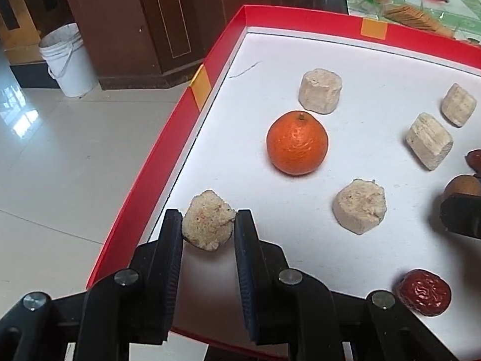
Of the wrinkled red date at [425, 293] and the pale chunk at [428, 140], the camera is farther from the pale chunk.
The camera is separated from the orange fruit at [295, 137] by 14.4 centimeters.
The real-world width of the orange fruit at [295, 137] is close to 3.2 centimeters.
